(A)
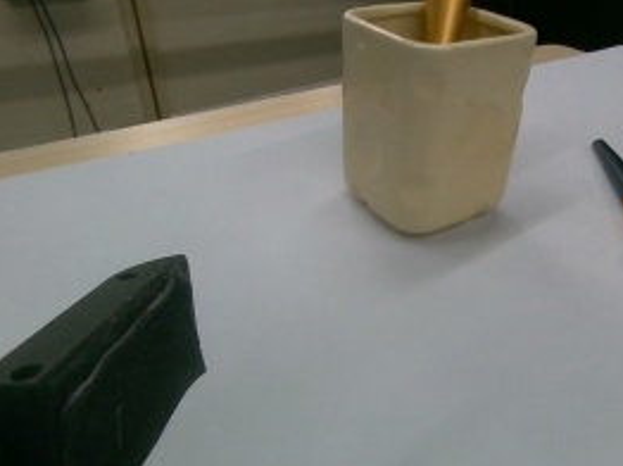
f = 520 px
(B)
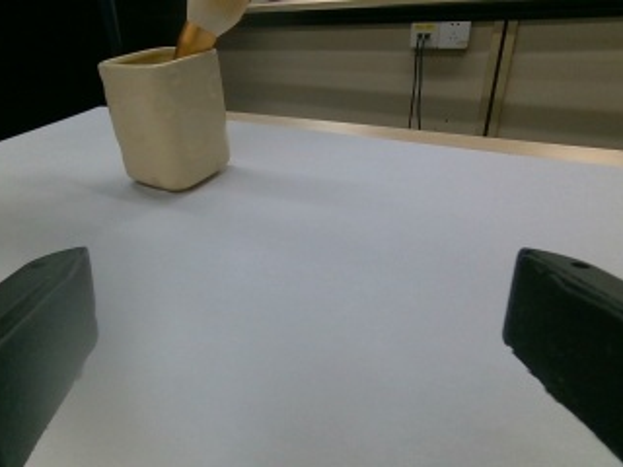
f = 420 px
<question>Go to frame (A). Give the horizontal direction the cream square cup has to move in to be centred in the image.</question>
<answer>Left</answer>
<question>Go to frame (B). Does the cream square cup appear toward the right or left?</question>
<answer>Left</answer>
